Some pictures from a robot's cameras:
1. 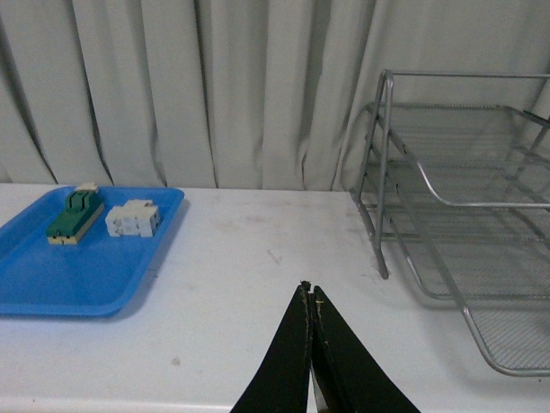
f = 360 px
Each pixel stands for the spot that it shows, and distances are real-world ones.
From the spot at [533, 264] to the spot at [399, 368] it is 31.8 cm.
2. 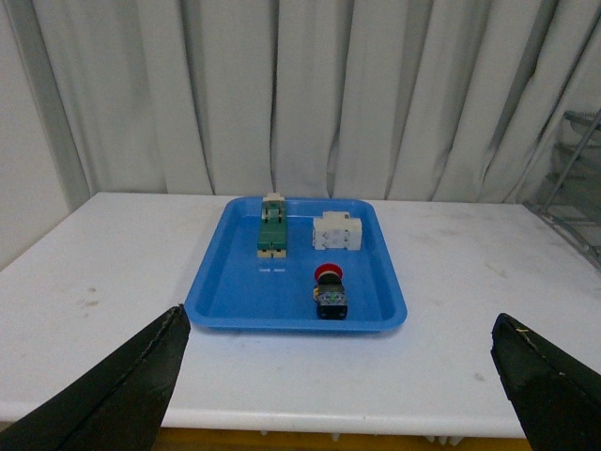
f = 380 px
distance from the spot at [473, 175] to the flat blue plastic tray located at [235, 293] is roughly 50.0 cm
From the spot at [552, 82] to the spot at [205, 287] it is 63.7 cm.
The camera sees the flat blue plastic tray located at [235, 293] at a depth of 51.5 cm.
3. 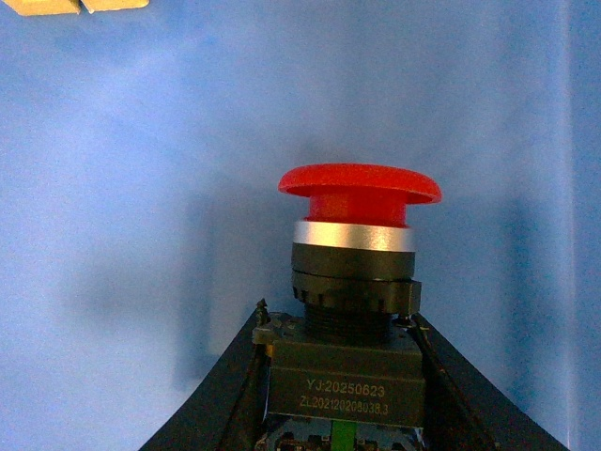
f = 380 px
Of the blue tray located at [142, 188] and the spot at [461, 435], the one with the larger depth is the blue tray located at [142, 188].
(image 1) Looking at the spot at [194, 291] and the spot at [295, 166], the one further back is the spot at [295, 166].
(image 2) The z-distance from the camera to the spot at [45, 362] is 41.3 cm.
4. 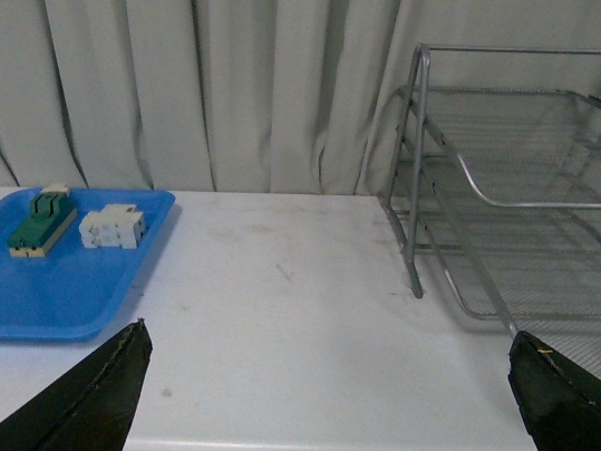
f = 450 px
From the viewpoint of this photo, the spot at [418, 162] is 54.6 cm away.
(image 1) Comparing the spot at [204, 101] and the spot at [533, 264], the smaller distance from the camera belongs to the spot at [533, 264].
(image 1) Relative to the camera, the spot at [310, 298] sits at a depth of 9.1 cm.
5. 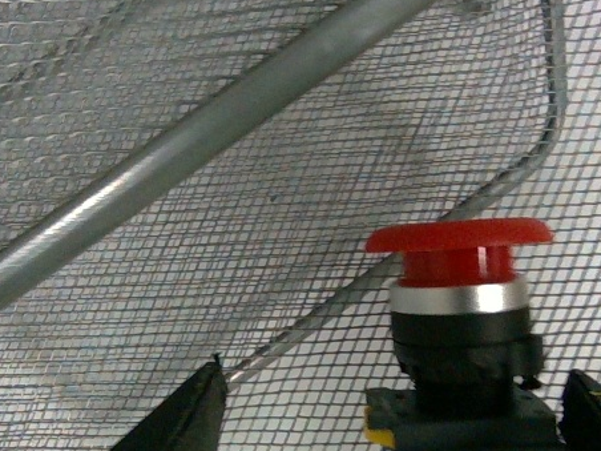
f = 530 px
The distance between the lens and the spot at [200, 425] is 8.7 cm.
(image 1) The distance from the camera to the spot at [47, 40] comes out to 60.3 cm.
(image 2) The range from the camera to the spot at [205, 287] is 47.7 cm.
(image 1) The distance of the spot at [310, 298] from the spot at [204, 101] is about 62.5 cm.
